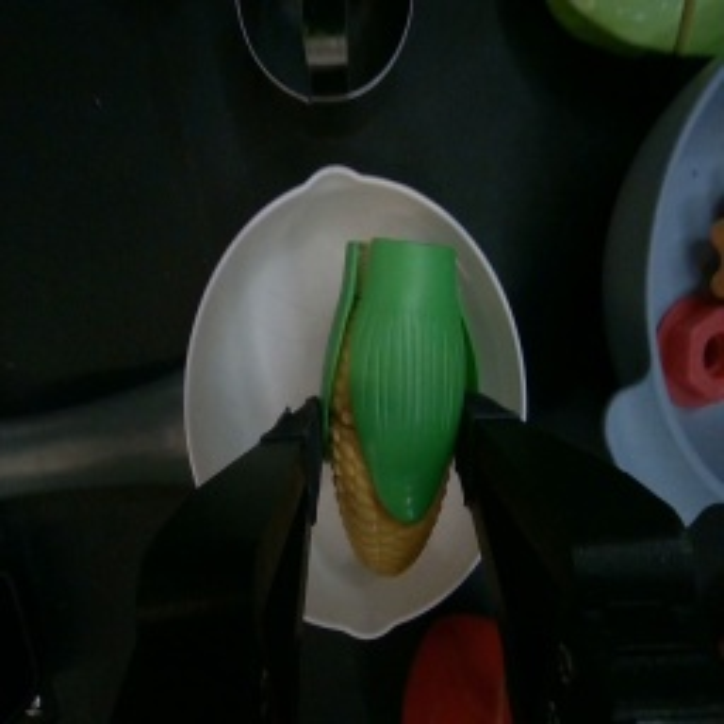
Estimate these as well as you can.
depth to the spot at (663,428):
13.6cm.
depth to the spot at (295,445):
11.0cm.
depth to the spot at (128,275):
17.3cm.
